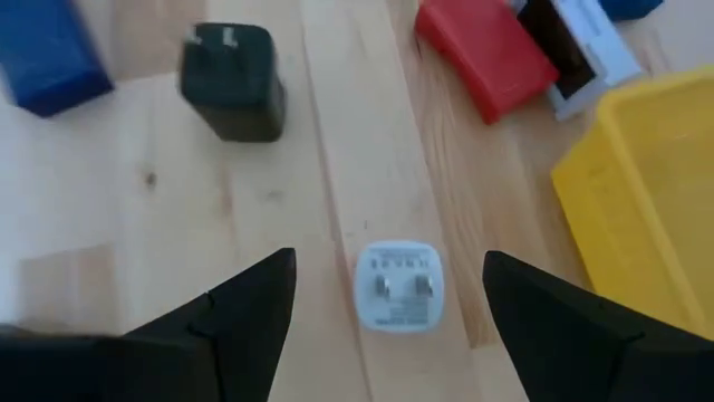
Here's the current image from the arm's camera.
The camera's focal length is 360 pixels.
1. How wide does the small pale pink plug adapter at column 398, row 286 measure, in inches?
1.2in
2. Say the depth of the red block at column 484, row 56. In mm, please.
157mm
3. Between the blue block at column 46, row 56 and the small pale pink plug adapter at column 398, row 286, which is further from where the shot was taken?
the blue block
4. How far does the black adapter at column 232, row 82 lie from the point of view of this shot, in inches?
4.9in
